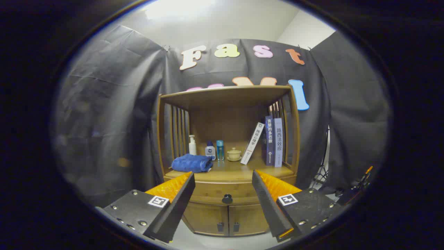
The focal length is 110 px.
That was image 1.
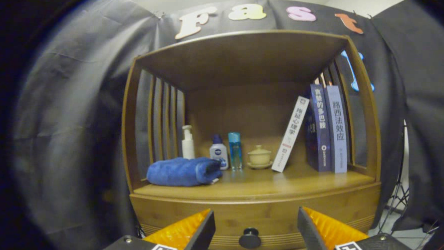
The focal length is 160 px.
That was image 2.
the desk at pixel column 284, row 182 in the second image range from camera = 0.318 m
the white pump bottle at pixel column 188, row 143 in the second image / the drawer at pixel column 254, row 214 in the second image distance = 0.381 m
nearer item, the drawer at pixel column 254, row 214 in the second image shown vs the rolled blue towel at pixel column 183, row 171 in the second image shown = the drawer
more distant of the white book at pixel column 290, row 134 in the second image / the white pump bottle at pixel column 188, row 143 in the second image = the white pump bottle
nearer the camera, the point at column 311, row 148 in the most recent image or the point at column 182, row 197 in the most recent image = the point at column 182, row 197 in the most recent image
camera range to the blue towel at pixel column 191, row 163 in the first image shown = 0.464 m
